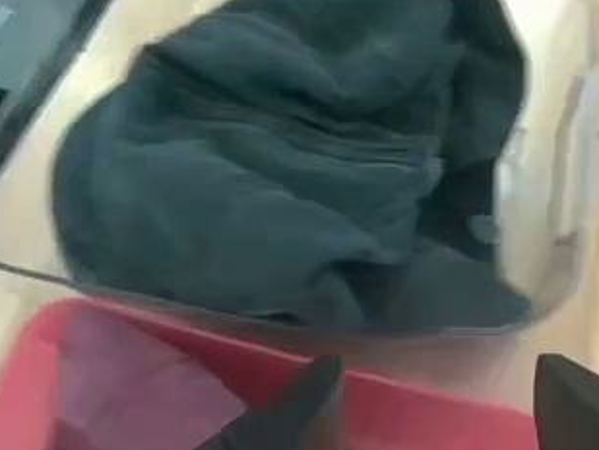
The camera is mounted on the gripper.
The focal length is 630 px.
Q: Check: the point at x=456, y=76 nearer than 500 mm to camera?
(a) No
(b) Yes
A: (b)
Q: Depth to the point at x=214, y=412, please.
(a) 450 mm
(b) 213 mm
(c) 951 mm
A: (b)
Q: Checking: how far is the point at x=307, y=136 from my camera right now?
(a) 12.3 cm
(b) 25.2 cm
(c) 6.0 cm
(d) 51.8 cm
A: (b)
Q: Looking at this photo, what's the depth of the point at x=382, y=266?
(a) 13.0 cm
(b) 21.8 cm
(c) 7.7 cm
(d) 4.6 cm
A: (b)
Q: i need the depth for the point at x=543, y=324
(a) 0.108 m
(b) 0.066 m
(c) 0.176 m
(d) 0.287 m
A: (d)
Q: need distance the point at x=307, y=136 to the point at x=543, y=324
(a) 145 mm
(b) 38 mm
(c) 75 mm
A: (a)
